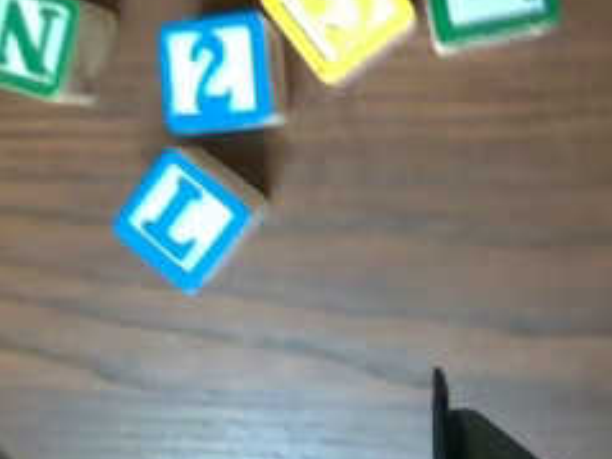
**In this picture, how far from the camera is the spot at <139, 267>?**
The depth is 27 cm.

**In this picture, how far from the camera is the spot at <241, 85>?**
The depth is 22 cm.

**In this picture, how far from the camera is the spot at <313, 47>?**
The depth is 22 cm.

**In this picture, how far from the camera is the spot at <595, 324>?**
The depth is 25 cm.

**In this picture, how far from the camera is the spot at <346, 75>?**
The depth is 23 cm.

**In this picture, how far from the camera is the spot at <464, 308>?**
The depth is 25 cm.

